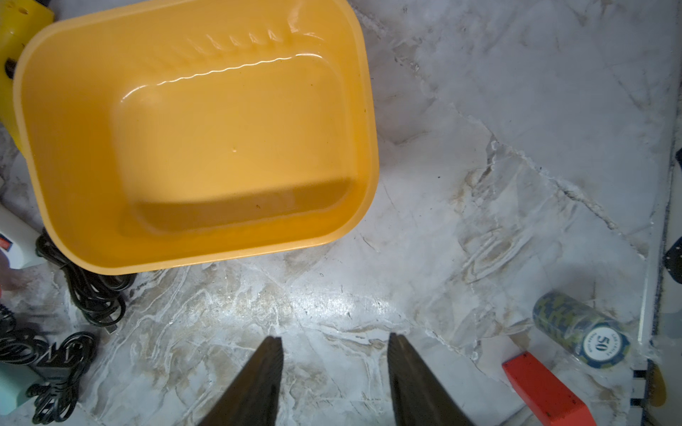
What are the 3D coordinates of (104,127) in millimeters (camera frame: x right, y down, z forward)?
(-206, -70, 212)

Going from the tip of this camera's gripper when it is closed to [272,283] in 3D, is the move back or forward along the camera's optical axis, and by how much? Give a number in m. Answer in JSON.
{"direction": "forward", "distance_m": 0.141}

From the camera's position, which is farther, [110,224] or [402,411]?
[110,224]

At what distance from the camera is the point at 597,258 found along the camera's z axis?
0.219 meters

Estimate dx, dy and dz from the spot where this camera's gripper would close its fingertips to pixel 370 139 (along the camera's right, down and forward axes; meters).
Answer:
(0.022, -0.094, 0.058)

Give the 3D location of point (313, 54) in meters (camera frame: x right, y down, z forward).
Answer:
(-0.020, -0.127, 0.207)

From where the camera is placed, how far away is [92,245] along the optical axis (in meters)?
0.187

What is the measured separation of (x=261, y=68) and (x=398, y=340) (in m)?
0.223

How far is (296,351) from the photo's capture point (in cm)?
24.2

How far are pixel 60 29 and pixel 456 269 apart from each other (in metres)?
0.346

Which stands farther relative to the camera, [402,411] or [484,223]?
[484,223]

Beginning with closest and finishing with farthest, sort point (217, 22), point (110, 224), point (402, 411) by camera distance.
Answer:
point (402, 411) → point (217, 22) → point (110, 224)

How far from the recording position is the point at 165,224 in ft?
0.759

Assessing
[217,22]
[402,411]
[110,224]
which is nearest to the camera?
[402,411]

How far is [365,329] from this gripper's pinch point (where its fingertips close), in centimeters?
15.6

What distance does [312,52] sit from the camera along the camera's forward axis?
20.6 centimetres

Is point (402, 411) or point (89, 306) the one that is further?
point (89, 306)

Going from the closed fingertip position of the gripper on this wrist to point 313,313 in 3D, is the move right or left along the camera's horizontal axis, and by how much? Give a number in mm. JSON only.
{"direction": "left", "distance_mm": 24}

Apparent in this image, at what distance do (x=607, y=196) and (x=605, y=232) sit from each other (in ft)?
0.101

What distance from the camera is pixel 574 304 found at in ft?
0.662

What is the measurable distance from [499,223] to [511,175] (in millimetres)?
42

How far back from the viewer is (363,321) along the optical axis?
23.6cm

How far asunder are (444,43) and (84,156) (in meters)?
0.316

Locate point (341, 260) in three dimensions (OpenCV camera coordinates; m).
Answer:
(0.005, 0.043, 0.231)

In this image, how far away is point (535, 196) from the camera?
216 mm

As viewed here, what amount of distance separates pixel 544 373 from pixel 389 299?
14.1cm

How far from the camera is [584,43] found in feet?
0.663
